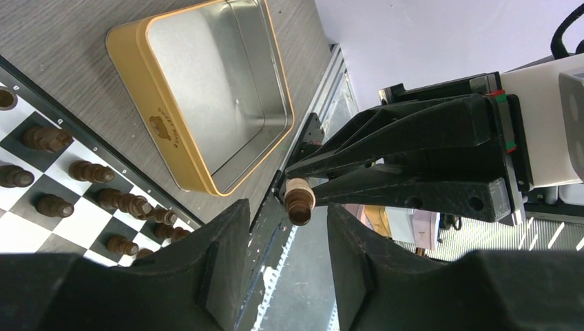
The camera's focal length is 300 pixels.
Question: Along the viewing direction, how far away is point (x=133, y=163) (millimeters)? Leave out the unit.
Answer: 290

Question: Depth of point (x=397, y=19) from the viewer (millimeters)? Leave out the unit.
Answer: 603

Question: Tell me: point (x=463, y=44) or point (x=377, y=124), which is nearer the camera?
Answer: point (x=377, y=124)

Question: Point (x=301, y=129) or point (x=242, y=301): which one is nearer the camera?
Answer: point (x=242, y=301)

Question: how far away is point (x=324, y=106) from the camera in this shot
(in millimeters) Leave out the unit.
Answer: 647

